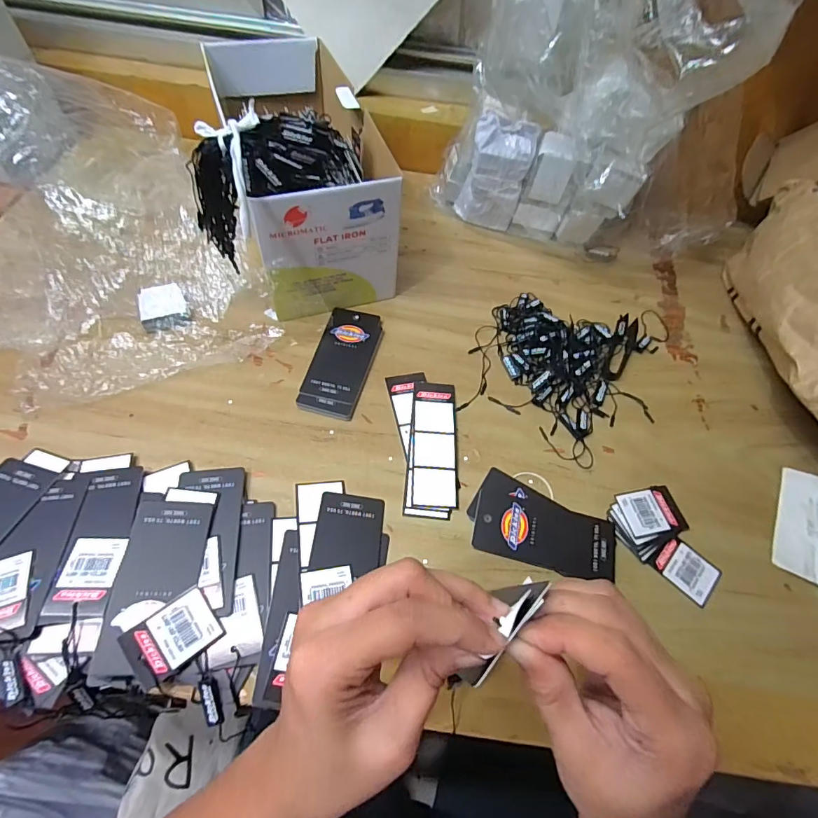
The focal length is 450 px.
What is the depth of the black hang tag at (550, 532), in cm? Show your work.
Opposite edges: (467, 508), (615, 578)
True size ≈ 12.9 cm
Size in pixels = √((615 − 467)² + (578 − 508)²) = 164 px
Depth = focal length × true size ÷ size in pixels = 450 × 12.9 ÷ 164 = 35.4 cm
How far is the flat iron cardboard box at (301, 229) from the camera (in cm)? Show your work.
Opposite edges: (280, 38), (355, 306)
True size ≈ 28.9 cm
Size in pixels = √((355 − 280)² + (306 − 38)²) = 278 px
Depth = focal length × true size ÷ size in pixels = 450 × 28.9 ÷ 278 = 46.8 cm
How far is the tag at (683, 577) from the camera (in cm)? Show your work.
Opposite edges: (661, 549), (713, 591)
True size ≈ 5.2 cm
Size in pixels = √((713 − 661)² + (591 − 549)²) = 67 px
Depth = focal length × true size ÷ size in pixels = 450 × 5.2 ÷ 67 = 34.9 cm
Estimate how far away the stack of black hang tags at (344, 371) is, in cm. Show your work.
Opposite edges: (361, 312), (322, 415)
True size ≈ 10.4 cm
Size in pixels = √((361 − 322)² + (415 − 312)²) = 110 px
Depth = focal length × true size ÷ size in pixels = 450 × 10.4 ÷ 110 = 42.5 cm
